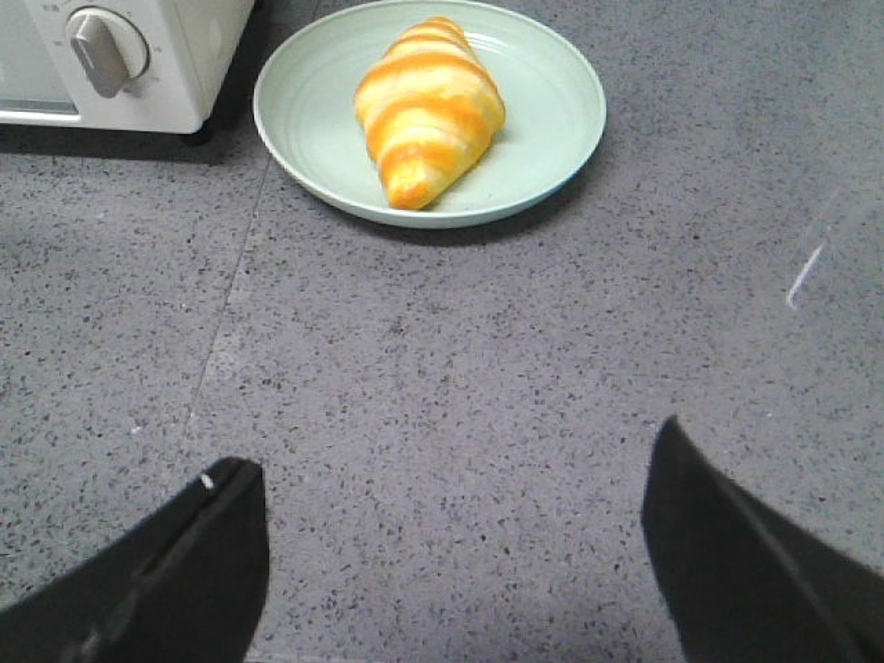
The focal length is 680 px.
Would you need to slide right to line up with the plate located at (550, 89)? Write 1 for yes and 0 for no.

1

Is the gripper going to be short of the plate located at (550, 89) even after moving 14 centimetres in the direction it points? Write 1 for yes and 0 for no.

1

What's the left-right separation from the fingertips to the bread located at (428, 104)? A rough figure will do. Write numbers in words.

one centimetre left

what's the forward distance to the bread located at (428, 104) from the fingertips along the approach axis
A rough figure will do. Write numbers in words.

twenty-seven centimetres

